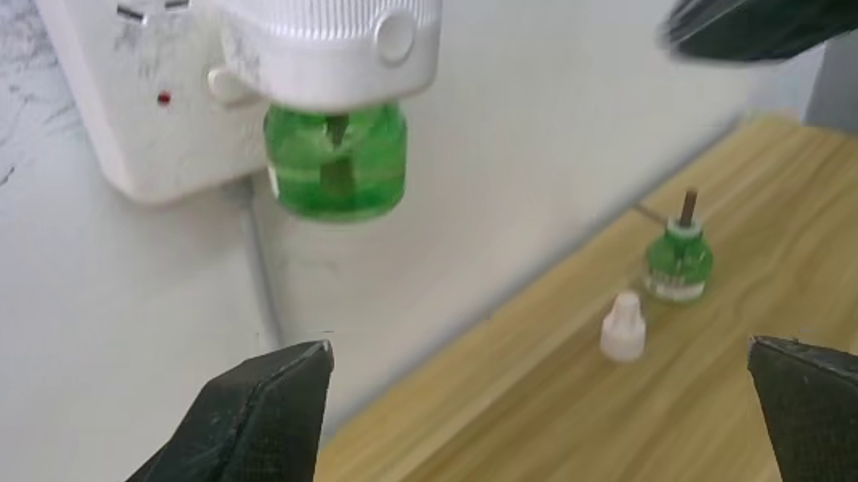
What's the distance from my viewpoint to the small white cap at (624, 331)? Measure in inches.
Maybe 15.0 inches.
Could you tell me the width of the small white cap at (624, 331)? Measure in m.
I'd estimate 0.025 metres.
